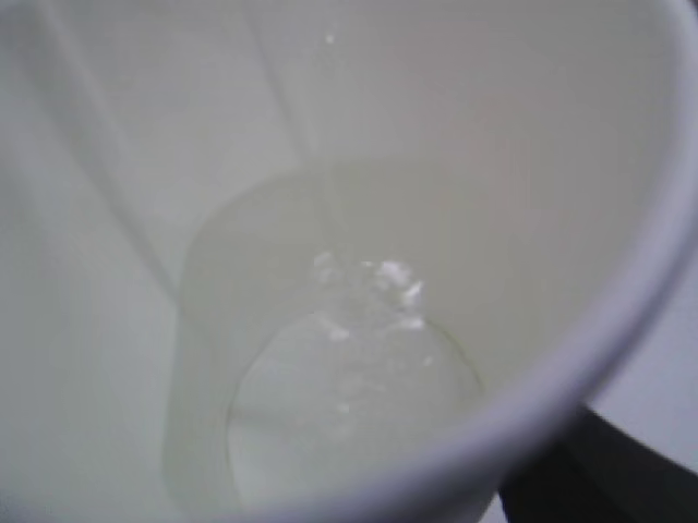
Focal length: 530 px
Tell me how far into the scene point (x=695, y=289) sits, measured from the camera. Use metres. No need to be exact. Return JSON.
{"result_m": 0.32}
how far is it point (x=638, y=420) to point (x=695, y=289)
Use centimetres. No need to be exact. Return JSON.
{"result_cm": 10}
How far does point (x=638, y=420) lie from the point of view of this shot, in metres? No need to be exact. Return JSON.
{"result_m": 0.27}
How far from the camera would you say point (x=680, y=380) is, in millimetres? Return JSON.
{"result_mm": 281}
